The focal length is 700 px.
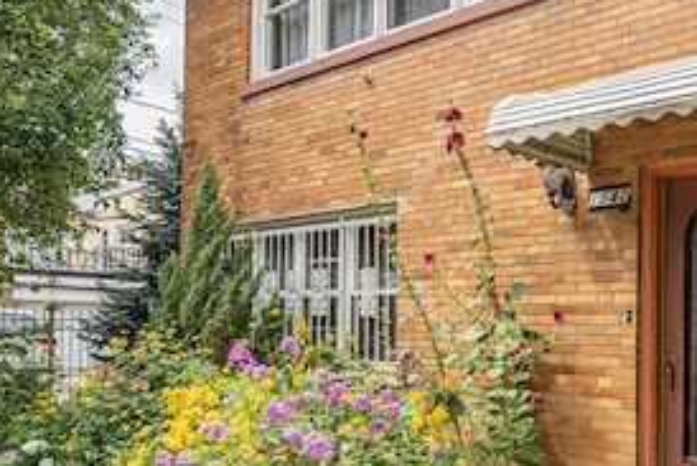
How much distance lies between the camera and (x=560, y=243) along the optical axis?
18.3ft

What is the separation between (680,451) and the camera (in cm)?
485

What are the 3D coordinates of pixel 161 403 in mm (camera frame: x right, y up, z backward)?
(-1757, -1722, -7492)

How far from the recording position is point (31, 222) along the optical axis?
35.5 feet

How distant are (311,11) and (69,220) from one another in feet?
16.4

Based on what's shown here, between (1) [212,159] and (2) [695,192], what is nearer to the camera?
(2) [695,192]

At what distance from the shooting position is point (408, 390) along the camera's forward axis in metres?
5.11

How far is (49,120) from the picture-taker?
1002 cm

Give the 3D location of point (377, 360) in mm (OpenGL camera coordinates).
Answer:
(358, -1364, -7504)

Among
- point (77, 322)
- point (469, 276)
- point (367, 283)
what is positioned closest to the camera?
point (469, 276)

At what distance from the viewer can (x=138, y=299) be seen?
13.1 m

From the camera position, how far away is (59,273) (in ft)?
51.6

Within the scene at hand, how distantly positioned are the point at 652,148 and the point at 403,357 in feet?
8.34

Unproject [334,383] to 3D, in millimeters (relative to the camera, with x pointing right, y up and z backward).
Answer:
(-55, -979, -4614)

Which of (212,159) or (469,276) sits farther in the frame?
(212,159)

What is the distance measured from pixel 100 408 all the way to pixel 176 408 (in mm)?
3090

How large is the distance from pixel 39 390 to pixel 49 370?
445mm

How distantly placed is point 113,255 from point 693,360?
1810cm

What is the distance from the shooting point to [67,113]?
10178 millimetres

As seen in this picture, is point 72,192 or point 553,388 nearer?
point 553,388

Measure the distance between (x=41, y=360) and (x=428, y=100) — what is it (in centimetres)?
865

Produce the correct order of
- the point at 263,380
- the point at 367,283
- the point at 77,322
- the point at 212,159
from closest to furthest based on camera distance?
the point at 263,380, the point at 367,283, the point at 212,159, the point at 77,322

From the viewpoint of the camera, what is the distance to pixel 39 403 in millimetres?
9155
